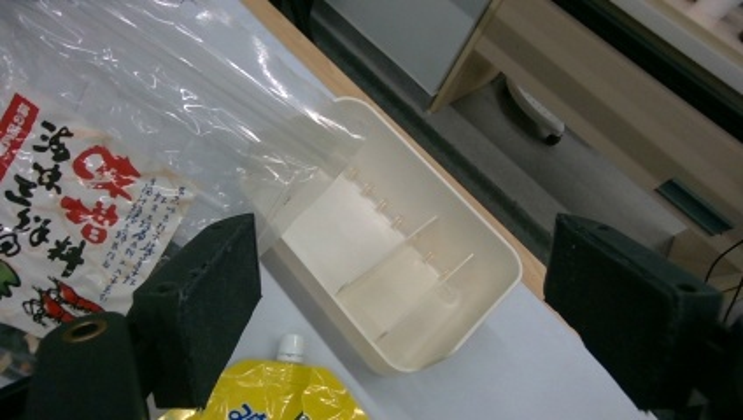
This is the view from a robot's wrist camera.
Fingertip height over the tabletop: 23.0 cm.
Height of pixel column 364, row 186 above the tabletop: 1.9 cm.
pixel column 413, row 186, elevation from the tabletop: 6.6 cm.
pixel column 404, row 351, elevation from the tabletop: 0.0 cm.
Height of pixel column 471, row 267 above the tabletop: 5.0 cm.
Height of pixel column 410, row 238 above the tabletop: 2.2 cm.
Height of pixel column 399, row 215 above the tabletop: 2.5 cm.
